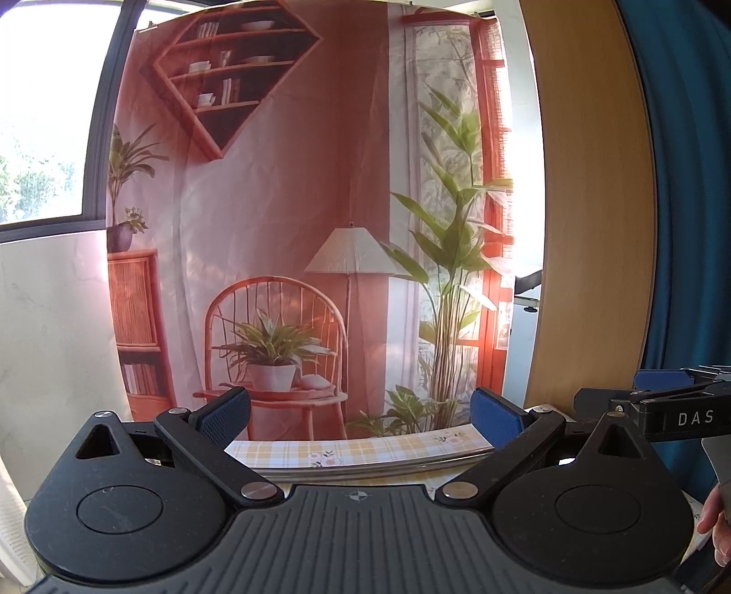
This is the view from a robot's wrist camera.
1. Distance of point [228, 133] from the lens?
I'd estimate 79.0 cm.
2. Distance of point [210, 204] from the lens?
I'd estimate 82.9 cm.
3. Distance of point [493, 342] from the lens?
I'd estimate 97.9 cm.
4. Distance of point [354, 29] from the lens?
I'd estimate 74.6 cm.
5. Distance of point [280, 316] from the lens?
I'd estimate 91.2 cm.
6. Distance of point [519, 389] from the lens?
I'd estimate 104.4 cm.
